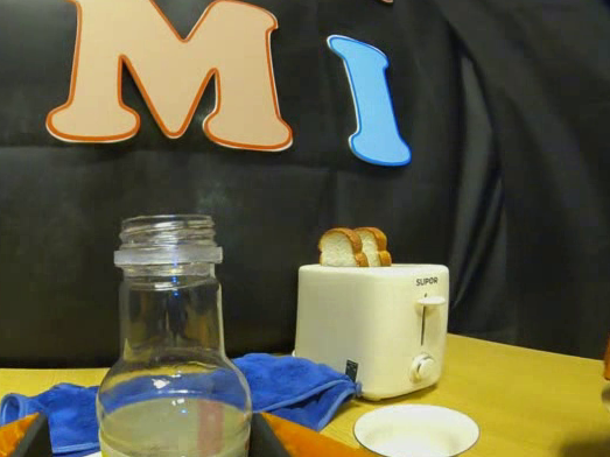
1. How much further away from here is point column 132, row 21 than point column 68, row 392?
0.175 meters
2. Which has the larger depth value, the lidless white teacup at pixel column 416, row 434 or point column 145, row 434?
the lidless white teacup at pixel column 416, row 434
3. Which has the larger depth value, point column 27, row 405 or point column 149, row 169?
point column 149, row 169
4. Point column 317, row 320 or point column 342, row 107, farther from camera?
point column 342, row 107
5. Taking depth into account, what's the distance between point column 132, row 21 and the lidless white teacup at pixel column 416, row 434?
0.651 meters
